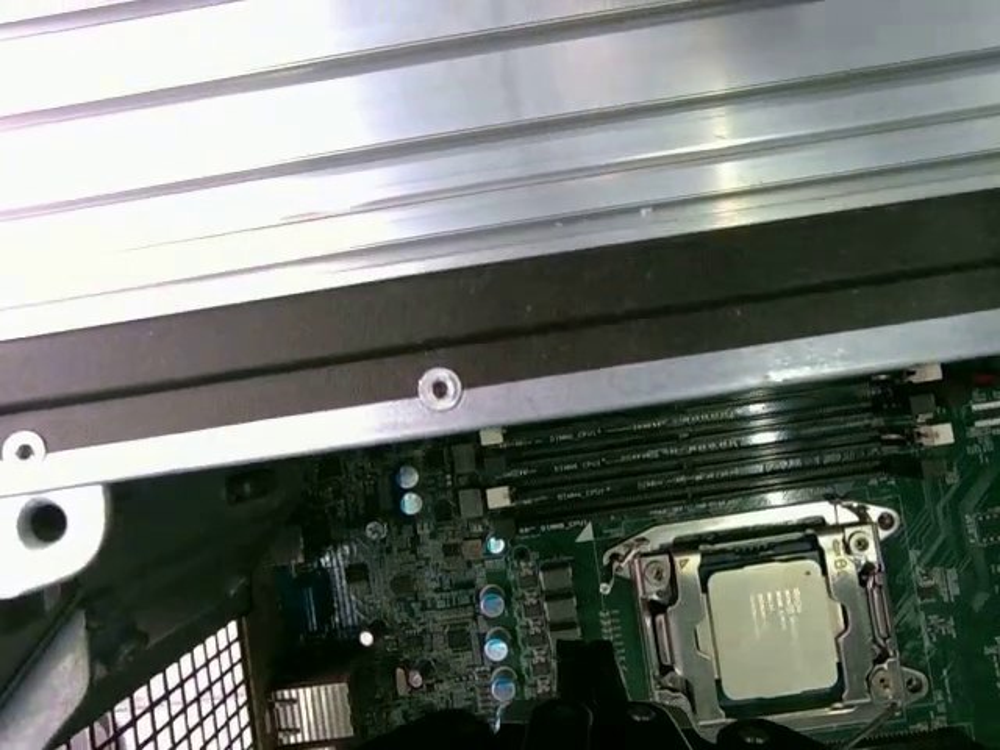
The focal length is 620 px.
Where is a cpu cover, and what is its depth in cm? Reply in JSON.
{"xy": [675, 611], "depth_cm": 20.7}
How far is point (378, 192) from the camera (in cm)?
25.5
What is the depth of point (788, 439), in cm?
21.4
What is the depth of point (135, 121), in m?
0.253
